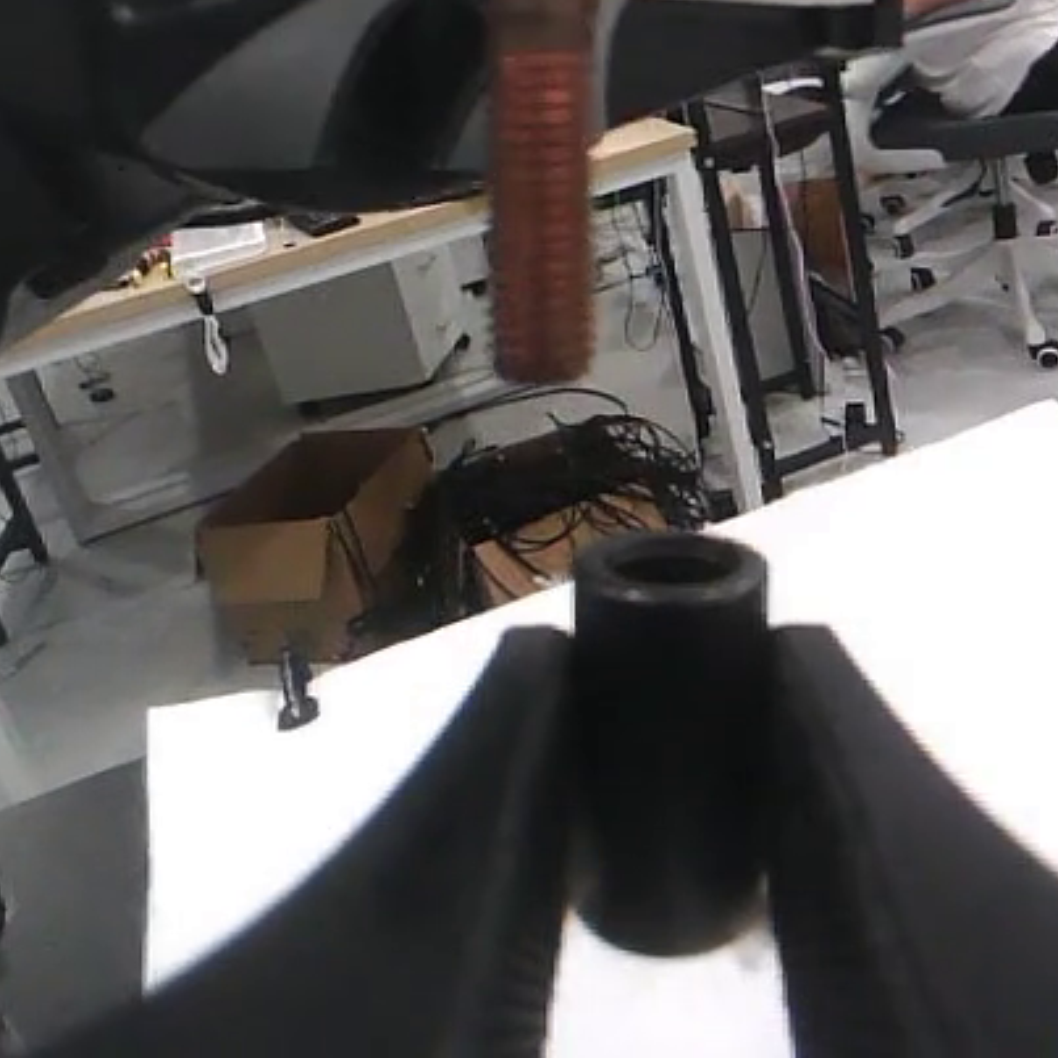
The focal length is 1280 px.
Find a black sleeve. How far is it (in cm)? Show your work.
Location: (668, 825)
Opposite edges: (670, 531), (670, 956)
Apparent size = 956 - 531 = 425 px
Physical size ~ 3.5 cm
Depth = focal length * physical size / apparent size = 1280 * 3.5 / 425 = 10.5 cm
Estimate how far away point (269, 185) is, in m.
0.156
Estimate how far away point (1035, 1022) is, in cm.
6.1
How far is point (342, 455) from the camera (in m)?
2.504
